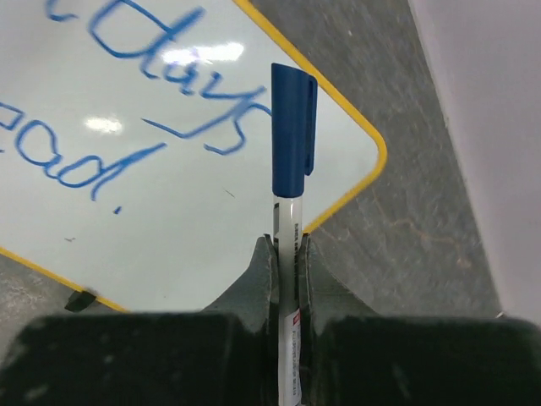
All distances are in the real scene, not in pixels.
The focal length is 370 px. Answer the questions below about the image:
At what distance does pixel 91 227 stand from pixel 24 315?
0.407 ft

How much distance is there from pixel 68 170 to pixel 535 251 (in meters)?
0.64

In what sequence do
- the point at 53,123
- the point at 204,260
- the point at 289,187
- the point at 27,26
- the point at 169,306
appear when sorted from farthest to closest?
the point at 169,306
the point at 204,260
the point at 53,123
the point at 27,26
the point at 289,187

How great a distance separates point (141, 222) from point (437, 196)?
445mm

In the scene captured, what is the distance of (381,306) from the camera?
511 millimetres

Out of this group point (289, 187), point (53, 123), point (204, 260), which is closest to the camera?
point (289, 187)

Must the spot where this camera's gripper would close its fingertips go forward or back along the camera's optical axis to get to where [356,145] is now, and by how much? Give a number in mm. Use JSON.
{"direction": "forward", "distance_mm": 100}

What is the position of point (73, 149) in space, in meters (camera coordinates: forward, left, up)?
(0.260, 0.135, 0.037)

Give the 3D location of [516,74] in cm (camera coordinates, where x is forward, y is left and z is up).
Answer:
(46.8, -33.2, 17.3)

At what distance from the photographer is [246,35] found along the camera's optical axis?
21.6 cm

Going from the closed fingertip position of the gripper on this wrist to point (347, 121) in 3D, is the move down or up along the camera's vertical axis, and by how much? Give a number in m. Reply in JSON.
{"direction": "up", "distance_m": 0.072}

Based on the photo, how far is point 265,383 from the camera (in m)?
0.06

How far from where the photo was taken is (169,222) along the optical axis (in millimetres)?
292

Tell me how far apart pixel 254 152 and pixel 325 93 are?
6.4 cm

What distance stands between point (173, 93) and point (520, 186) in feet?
1.75

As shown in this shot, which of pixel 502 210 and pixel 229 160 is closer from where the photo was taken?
pixel 229 160

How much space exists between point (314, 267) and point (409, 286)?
484 mm

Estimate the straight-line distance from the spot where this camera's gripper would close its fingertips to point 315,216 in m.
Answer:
0.14

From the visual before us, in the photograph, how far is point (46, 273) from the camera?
1.068 ft

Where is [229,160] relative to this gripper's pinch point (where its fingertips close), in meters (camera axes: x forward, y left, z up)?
(0.112, 0.037, 0.047)

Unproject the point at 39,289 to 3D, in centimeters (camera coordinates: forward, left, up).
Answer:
(34.7, 21.0, -7.9)

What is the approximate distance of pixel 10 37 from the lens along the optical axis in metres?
0.22

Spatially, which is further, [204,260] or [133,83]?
[204,260]

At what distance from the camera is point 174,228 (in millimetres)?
295

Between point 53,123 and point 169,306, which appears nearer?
point 53,123

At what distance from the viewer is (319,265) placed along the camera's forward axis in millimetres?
107

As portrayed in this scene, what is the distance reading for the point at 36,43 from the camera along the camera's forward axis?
22.3cm
